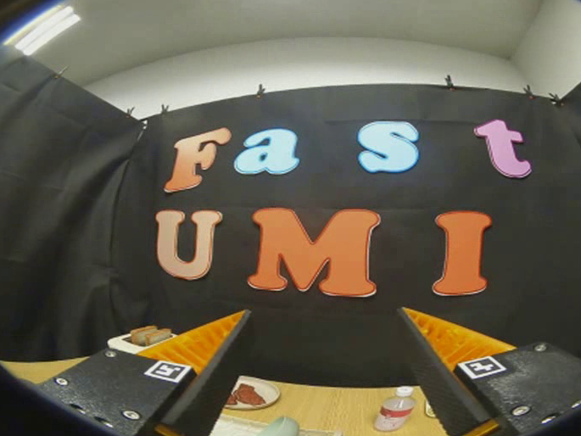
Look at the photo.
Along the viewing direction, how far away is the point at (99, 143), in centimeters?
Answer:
81.0 cm
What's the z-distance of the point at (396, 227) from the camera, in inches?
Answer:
25.8 in
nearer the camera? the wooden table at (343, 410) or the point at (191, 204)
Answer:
The wooden table at (343, 410)
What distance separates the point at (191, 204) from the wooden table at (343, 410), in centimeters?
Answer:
78.7 cm
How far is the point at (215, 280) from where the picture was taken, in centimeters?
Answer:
78.1 cm
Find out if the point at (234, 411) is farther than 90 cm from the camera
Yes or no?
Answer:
No
